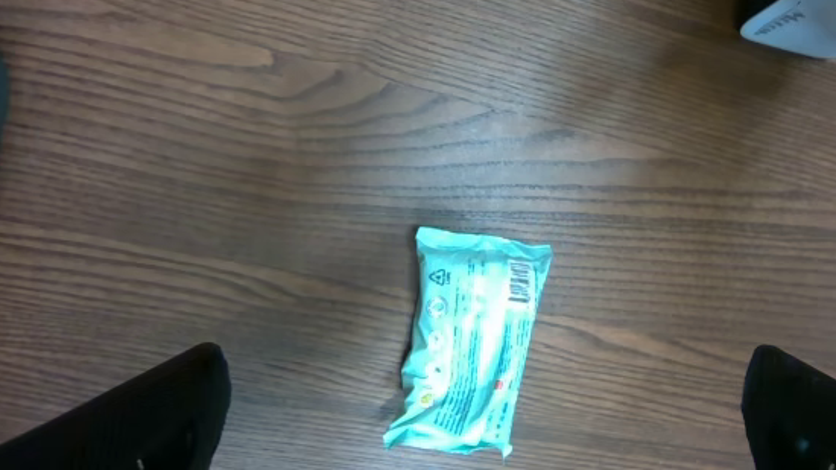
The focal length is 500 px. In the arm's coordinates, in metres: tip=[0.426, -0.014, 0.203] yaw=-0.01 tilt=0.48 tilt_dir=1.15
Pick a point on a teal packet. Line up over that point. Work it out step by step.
Teal packet: pixel (482, 271)
Spot straight below the gripper: (408, 248)
Error right in the image ≈ 0.041 m
Error up in the image ≈ -0.012 m
Image right, in the arm's axes = (cos(yaw), sin(yaw)) = (cos(-0.01), sin(-0.01)) = (1.000, -0.010)
Image up, in the arm's axes = (-sin(yaw), cos(yaw)) = (0.010, 1.000)
Move = error right · image right + error up · image up = 0.041 · (1.000, -0.010) + (-0.012) · (0.010, 1.000) = (0.041, -0.012) m
Goal = tip + move = (0.426, -0.014) + (0.041, -0.012) = (0.467, -0.026) m
Distance to move = √(0.041² + (-0.012)²) = 0.043 m
Lined up before moving (within 0.02 m)? 0.043 ≥ 0.02, so no
